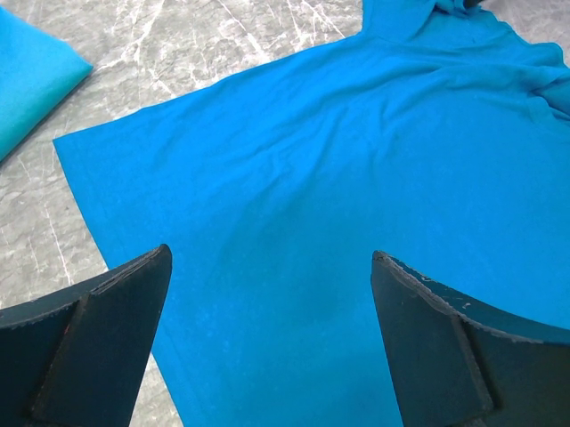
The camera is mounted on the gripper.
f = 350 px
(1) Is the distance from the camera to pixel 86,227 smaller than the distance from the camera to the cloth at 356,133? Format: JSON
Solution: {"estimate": true}
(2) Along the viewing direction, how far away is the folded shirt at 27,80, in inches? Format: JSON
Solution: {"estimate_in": 14}
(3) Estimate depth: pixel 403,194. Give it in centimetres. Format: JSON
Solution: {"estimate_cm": 37}
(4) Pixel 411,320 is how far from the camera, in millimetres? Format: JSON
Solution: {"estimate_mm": 102}
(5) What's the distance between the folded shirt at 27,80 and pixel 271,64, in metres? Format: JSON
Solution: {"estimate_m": 0.26}
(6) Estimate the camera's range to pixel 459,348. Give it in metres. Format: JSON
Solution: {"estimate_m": 0.07}
